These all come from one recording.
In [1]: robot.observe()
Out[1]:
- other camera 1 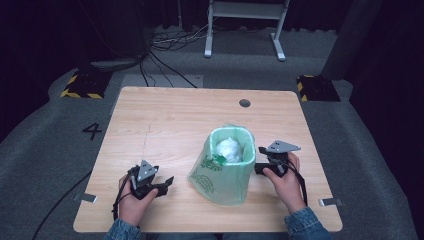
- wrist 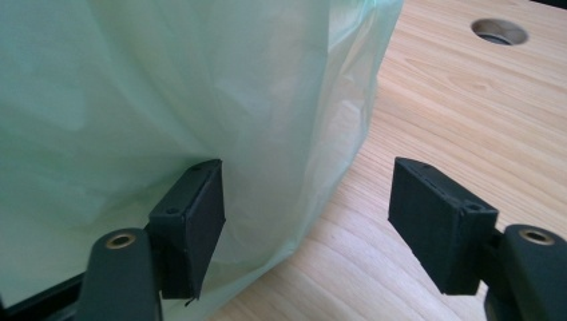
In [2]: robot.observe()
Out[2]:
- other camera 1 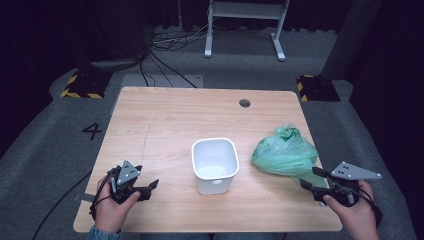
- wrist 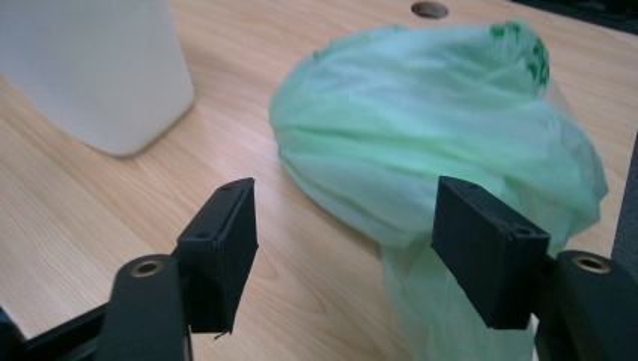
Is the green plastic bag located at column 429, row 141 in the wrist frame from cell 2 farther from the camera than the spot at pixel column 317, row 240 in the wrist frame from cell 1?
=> Yes.
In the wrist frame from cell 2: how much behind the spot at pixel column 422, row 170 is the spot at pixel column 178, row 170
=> 93 mm.
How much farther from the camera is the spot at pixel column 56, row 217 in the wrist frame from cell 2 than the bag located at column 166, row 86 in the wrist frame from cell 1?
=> 172 mm.
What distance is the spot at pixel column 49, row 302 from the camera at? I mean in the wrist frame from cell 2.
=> 212 mm.
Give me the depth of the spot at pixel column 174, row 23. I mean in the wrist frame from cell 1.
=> 70 mm.
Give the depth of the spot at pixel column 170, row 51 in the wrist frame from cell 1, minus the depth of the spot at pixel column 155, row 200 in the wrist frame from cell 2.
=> -184 mm.
